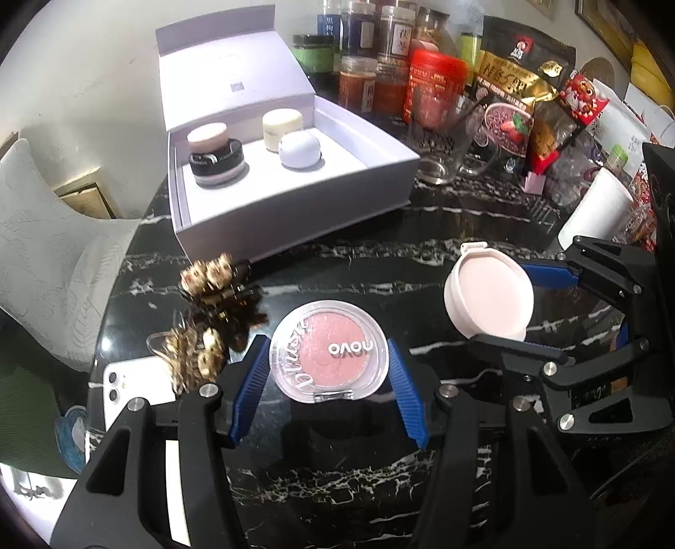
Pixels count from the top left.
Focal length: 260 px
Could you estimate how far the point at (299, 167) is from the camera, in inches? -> 11.3
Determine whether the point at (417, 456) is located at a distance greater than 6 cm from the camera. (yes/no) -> yes
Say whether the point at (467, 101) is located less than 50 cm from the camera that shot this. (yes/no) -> yes
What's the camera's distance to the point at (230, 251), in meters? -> 0.191
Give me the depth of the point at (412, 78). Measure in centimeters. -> 34.1
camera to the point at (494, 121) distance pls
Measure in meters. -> 0.306
